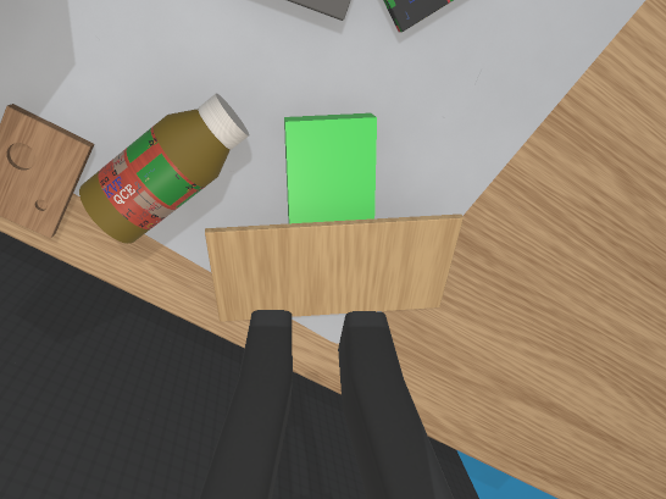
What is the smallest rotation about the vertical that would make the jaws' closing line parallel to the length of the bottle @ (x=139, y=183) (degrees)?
39
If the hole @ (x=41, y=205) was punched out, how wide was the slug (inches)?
0.3
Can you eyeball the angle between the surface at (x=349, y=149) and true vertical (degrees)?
90
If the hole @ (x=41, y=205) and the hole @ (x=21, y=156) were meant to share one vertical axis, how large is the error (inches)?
1.2
